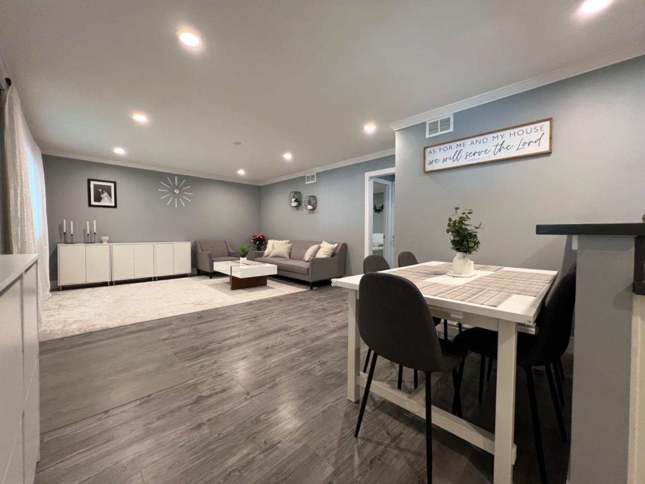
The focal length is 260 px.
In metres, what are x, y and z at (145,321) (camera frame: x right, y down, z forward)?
(-2.06, 0.93, 3.01)

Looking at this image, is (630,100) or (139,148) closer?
(630,100)

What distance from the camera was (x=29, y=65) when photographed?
85.0 inches

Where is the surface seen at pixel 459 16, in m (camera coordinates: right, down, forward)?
(0.89, -1.48, 1.69)

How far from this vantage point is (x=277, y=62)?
84.3 inches

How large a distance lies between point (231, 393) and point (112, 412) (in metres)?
0.67

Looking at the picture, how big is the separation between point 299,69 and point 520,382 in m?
3.03

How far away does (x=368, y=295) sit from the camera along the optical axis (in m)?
1.23

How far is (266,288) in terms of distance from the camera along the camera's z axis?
4.75m

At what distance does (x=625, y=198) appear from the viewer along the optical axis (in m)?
2.04

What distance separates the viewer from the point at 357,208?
5.01 m

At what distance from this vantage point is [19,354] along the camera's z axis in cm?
81

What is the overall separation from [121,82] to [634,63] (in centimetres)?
431

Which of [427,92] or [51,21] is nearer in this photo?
[51,21]

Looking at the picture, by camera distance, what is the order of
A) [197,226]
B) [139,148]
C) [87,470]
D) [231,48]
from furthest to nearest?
[197,226], [139,148], [231,48], [87,470]

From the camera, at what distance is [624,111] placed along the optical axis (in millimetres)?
2027

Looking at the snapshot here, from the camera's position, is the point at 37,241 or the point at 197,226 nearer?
the point at 37,241

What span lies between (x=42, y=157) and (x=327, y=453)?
6414 millimetres

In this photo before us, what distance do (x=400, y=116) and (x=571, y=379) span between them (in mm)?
2970

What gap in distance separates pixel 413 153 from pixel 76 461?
12.3 ft

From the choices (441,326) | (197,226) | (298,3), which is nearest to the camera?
(298,3)

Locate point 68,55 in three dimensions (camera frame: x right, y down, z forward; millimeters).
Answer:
(-2009, -1477, 2041)

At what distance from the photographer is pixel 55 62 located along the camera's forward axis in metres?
2.13
